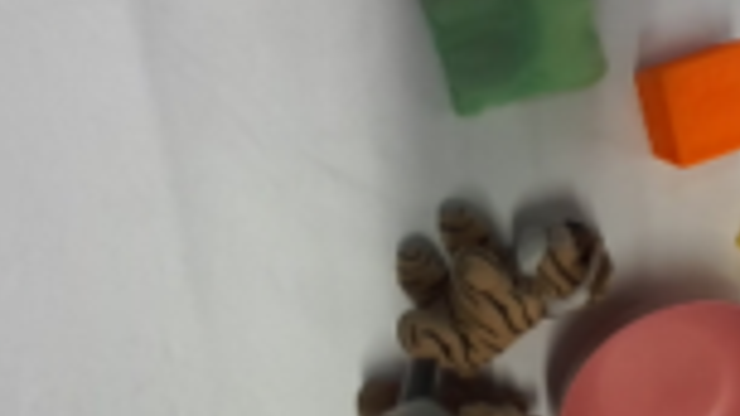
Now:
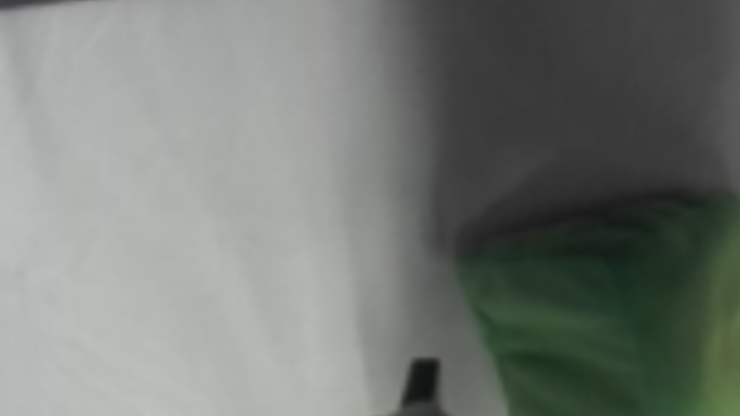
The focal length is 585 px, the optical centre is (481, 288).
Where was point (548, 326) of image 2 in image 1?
[472, 15]
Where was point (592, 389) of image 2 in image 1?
[495, 48]
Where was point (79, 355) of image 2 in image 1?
[181, 52]
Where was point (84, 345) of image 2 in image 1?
[185, 45]
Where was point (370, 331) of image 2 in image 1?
[366, 40]
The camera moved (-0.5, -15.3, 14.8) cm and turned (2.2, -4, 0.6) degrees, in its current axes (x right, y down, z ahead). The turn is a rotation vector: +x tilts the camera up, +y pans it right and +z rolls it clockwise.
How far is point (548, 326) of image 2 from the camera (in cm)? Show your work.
Match in image 1: (472, 15)
Lens distortion: small
Corrected for the turn = (472, 15) rotated by (-2.2, 4, -0.6) degrees = (510, 41)
Disparity in y = 41 - 326 = -285 px
Pixels from centre = 41 - 288 = -247 px
Depth = (focal length × move down - pixels from centre × move ahead) / disparity = (585 × (-15.3) - (-247) × 14.8) / (-285) = (-8950.5 - (-3655.6)) / (-285) = -5294.9 / (-285) = 18.6 cm
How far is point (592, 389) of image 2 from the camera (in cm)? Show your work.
Match in image 1: (495, 48)
Lens distortion: small
Corrected for the turn = (495, 48) rotated by (-2.2, 4, -0.6) degrees = (533, 73)
Disparity in y = 73 - 389 = -316 px
Pixels from centre = 73 - 288 = -215 px
Depth = (focal length × move down - pixels from centre × move ahead) / disparity = (585 × (-15.3) - (-215) × 14.8) / (-316) = (-8950.5 - (-3182)) / (-316) = -5768.5 / (-316) = 18.3 cm
